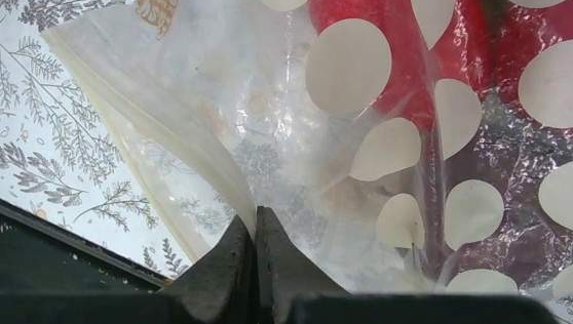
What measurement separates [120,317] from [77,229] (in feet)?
1.13

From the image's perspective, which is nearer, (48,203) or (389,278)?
(389,278)

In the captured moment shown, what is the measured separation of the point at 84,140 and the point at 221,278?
280mm

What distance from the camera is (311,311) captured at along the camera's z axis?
0.03m

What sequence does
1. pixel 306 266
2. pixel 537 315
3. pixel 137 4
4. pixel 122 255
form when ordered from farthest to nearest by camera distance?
1. pixel 122 255
2. pixel 137 4
3. pixel 306 266
4. pixel 537 315

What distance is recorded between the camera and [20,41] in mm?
332

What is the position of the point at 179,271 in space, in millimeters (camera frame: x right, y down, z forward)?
(-77, 79, 314)

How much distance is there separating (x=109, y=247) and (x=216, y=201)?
10.1 centimetres

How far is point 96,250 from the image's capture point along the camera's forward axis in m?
0.34

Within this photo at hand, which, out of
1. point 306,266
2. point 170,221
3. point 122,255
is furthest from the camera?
point 122,255

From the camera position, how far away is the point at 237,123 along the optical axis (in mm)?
269

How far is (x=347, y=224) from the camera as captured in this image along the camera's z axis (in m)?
0.26

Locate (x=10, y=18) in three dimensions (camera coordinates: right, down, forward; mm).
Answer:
(-216, -112, 332)

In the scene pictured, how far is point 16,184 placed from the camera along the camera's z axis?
0.35 metres

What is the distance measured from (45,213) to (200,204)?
5.62 inches

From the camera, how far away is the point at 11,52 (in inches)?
13.23

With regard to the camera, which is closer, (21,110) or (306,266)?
(306,266)

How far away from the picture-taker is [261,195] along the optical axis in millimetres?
274

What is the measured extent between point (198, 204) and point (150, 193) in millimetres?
37

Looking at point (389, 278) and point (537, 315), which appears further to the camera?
point (389, 278)

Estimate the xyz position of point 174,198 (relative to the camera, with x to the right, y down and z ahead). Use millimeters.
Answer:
(-79, 26, 307)

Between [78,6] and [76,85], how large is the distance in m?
0.06

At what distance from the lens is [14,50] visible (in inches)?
13.17
